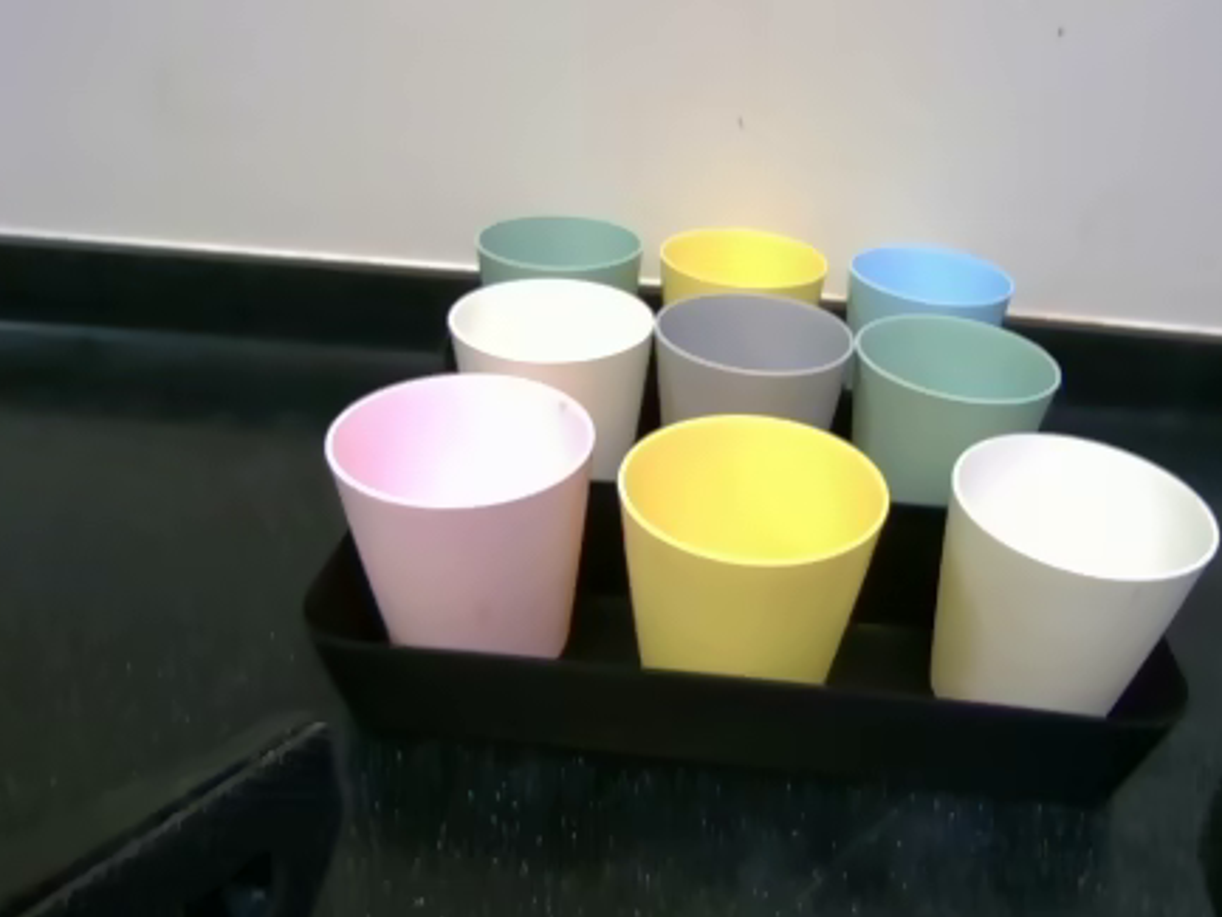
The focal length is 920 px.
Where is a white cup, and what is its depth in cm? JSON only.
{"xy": [1068, 574], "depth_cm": 23.6}
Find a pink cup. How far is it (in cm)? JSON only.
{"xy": [455, 514], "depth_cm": 24.2}
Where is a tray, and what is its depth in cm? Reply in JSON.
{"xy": [746, 723], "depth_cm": 27.3}
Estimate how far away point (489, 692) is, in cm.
26.8
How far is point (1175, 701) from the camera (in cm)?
26.5
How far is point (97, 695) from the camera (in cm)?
28.6
